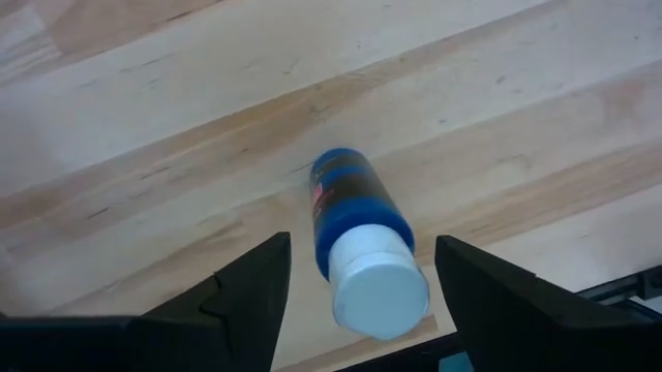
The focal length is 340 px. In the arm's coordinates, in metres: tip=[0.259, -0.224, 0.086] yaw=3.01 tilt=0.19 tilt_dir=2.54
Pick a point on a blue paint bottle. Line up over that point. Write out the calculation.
Blue paint bottle: pixel (364, 237)
Going straight down, the gripper lands at: (365, 247)
Error right in the image ≈ -0.002 m
Error up in the image ≈ 0.010 m
Image right, in the arm's axes = (cos(yaw), sin(yaw)) = (cos(3.01), sin(3.01)) = (-0.991, 0.131)
Image up, in the arm's axes = (-sin(yaw), cos(yaw)) = (-0.131, -0.991)
Move = error right × image right + error up × image up = -0.002 × (-0.991, 0.131) + 0.010 × (-0.131, -0.991) = (0.001, -0.010) m
Target = tip + move = (0.259, -0.224) + (0.001, -0.010) = (0.260, -0.234) m
Distance to move = √(0.001² + (-0.010)²) = 0.010 m
Lined up before moving (within 0.02 m)? 0.010 < 0.02, so yes
